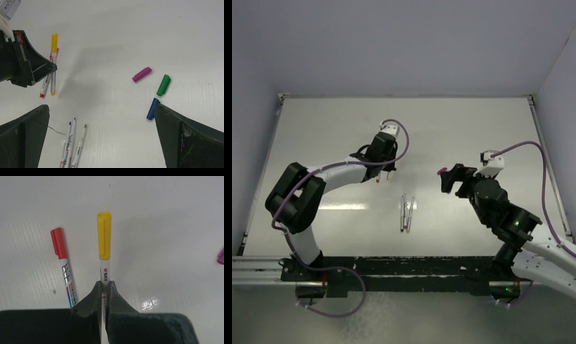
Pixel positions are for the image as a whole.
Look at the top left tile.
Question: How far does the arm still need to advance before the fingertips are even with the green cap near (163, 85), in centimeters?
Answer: Roughly 13.5 centimeters.

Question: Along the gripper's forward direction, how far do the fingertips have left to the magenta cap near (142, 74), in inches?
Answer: Roughly 6.6 inches.

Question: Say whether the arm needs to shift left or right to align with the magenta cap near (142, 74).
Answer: Right!

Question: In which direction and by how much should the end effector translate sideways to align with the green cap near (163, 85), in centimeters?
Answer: I'd say 11.6 centimeters to the right.

